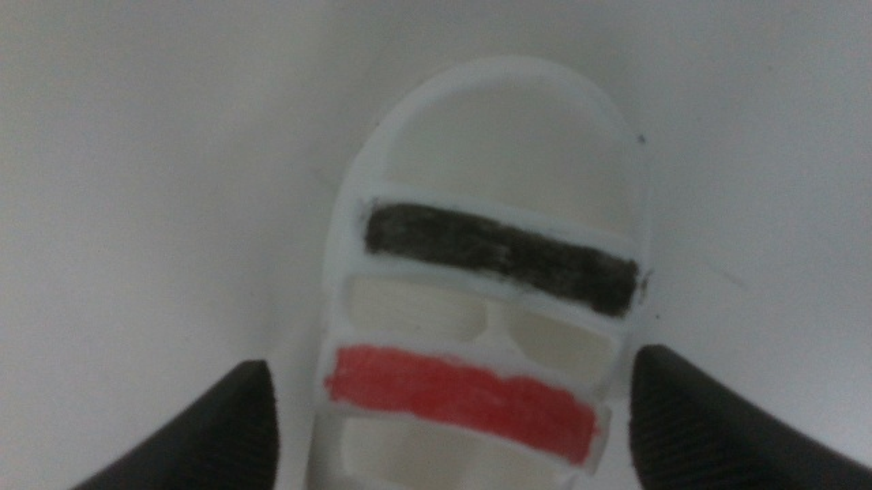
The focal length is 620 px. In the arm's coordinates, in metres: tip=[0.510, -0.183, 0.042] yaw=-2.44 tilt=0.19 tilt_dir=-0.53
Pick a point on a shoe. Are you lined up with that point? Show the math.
Shoe: at (491, 287)
Going straight down, the gripper lands at: (456, 405)
Offset right in the image ≈ 0.007 m
Offset up in the image ≈ 0.030 m
Image right, in the arm's axes = (cos(yaw), sin(yaw)) = (cos(-2.44), sin(-2.44)) = (-0.764, -0.645)
Image up, in the arm's axes = (-sin(yaw), cos(yaw)) = (0.645, -0.764)
Move = offset right * image right + offset up * image up = 0.007 * (-0.764, -0.645) + 0.030 * (0.645, -0.764) = (0.014, -0.027) m
Goal = tip + move = (0.510, -0.183) + (0.014, -0.027) = (0.524, -0.210) m
Distance to move = sqrt(0.014^2 + (-0.027)^2) = 0.030 m
Lined up (within 0.02 m)? 0.030 >= 0.02, so no
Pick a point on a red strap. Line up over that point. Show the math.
Red strap: at (463, 399)
Going straight down, the gripper lands at: (456, 405)
Offset right in the image ≈ 0.002 m
Offset up in the image ≈ 0.015 m
Image right, in the arm's axes = (cos(yaw), sin(yaw)) = (cos(-2.44), sin(-2.44)) = (-0.764, -0.645)
Image up, in the arm's axes = (-sin(yaw), cos(yaw)) = (0.645, -0.764)
Move = offset right * image right + offset up * image up = 0.002 * (-0.764, -0.645) + 0.015 * (0.645, -0.764) = (0.008, -0.013) m
Goal = tip + move = (0.510, -0.183) + (0.008, -0.013) = (0.518, -0.196) m
Distance to move = sqrt(0.008^2 + (-0.013)^2) = 0.015 m
Lined up before moving (within 0.02 m)? 0.015 < 0.02, so yes
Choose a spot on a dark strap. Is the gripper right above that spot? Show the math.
Dark strap: at (503, 255)
Going straight down, the gripper lands at: (456, 405)
Offset right in the image ≈ 0.009 m
Offset up in the image ≈ 0.034 m
Image right, in the arm's axes = (cos(yaw), sin(yaw)) = (cos(-2.44), sin(-2.44)) = (-0.764, -0.645)
Image up, in the arm's axes = (-sin(yaw), cos(yaw)) = (0.645, -0.764)
Move = offset right * image right + offset up * image up = 0.009 * (-0.764, -0.645) + 0.034 * (0.645, -0.764) = (0.015, -0.032) m
Goal = tip + move = (0.510, -0.183) + (0.015, -0.032) = (0.525, -0.215) m
Distance to move = sqrt(0.015^2 + (-0.032)^2) = 0.035 m
Lined up (within 0.02 m)? 0.035 >= 0.02, so no
